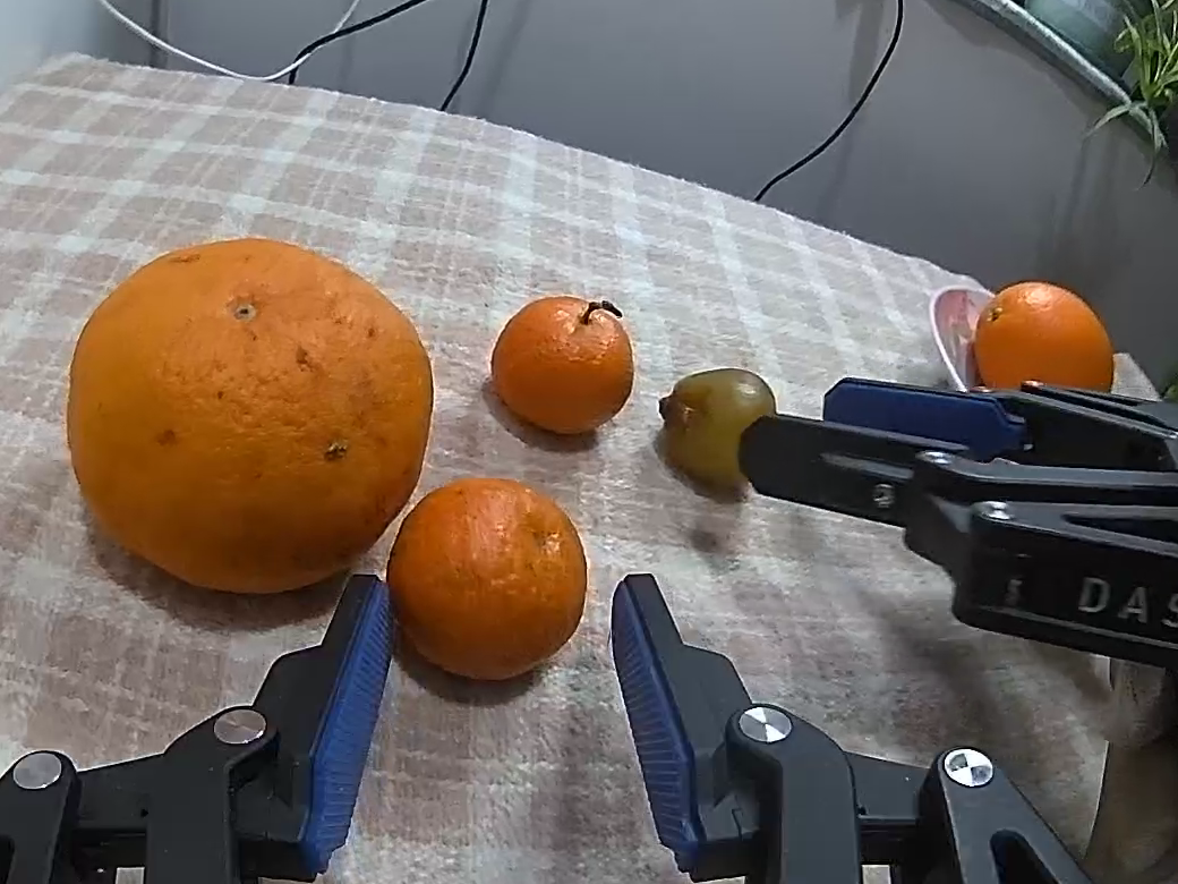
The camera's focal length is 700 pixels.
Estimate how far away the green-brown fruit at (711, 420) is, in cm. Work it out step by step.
Real size ≈ 3.2 cm
Opposite edges: (689, 476), (733, 368)
Apparent size = √((733 - 689)² + (476 - 368)²) = 117 px
Distance = focal length × real size / apparent size = 700 × 3.2 / 117 = 19.1 cm
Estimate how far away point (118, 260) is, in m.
0.19
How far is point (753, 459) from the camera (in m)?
0.15
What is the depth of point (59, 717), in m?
0.10
